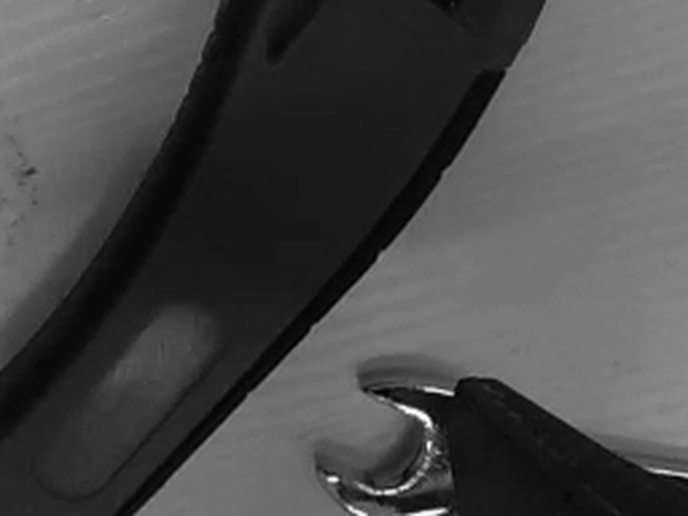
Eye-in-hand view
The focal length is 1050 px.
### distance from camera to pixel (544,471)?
around 10.9 centimetres

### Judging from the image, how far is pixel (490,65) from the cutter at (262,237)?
around 3.9 centimetres

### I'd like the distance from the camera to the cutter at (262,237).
around 14.8 centimetres

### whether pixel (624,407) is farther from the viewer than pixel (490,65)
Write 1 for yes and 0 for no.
1

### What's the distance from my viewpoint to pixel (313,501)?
around 19.1 centimetres

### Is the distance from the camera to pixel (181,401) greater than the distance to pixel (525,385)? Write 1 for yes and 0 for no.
0

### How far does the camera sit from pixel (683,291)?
around 18.3 centimetres

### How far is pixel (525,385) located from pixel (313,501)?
around 4.3 centimetres

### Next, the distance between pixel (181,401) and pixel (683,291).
around 8.6 centimetres

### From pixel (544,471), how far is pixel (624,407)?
around 8.6 centimetres

